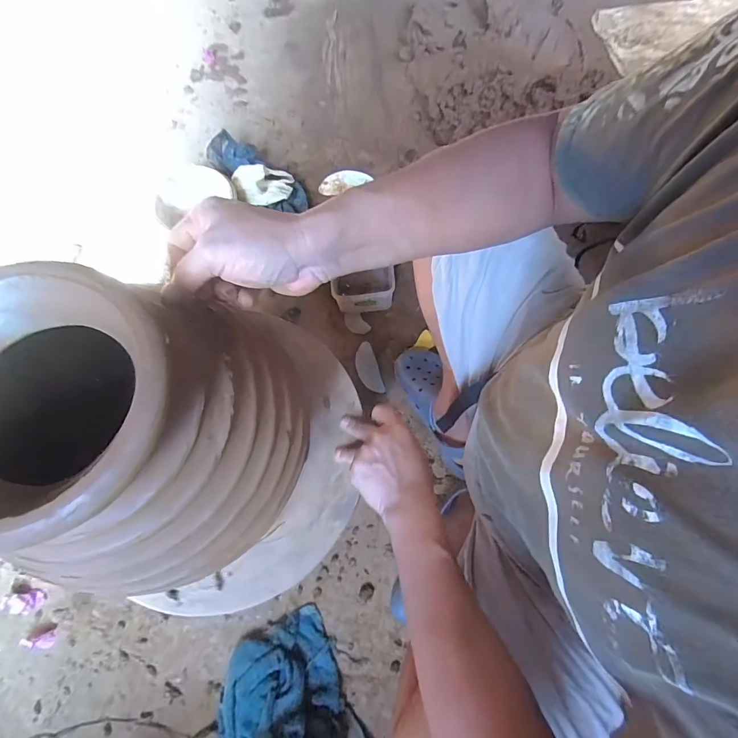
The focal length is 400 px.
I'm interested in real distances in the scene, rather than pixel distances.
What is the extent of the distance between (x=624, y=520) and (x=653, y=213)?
18.5 centimetres

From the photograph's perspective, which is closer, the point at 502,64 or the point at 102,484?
the point at 102,484

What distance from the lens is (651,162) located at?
0.247m

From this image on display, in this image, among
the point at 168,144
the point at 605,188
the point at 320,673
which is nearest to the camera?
the point at 605,188

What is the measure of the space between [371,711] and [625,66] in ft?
5.306

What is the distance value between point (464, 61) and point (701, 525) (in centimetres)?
109.1

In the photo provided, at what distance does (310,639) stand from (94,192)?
1475 millimetres

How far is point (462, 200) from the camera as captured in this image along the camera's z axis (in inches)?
12.84

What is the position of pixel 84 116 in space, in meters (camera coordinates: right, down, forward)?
(-1.037, -0.921, 1.442)

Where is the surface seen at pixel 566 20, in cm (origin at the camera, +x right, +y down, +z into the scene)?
(50.7, -89.4, 101.4)

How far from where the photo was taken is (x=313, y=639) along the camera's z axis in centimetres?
70.0

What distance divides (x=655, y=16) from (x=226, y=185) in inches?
50.43

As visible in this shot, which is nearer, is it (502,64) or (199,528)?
(199,528)

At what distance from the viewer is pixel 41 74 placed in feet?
5.057

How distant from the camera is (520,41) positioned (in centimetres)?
96.9

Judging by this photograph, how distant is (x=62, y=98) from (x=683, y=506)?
7.144 ft

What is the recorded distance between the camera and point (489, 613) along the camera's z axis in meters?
0.441

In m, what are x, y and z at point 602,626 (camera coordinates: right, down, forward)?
(0.134, 0.148, 0.227)

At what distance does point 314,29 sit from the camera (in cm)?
110.6

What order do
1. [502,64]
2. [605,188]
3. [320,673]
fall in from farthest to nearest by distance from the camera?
[502,64] → [320,673] → [605,188]

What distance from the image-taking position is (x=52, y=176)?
4.650 ft

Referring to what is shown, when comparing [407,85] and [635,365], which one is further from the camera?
[407,85]

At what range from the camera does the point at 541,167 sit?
327 mm
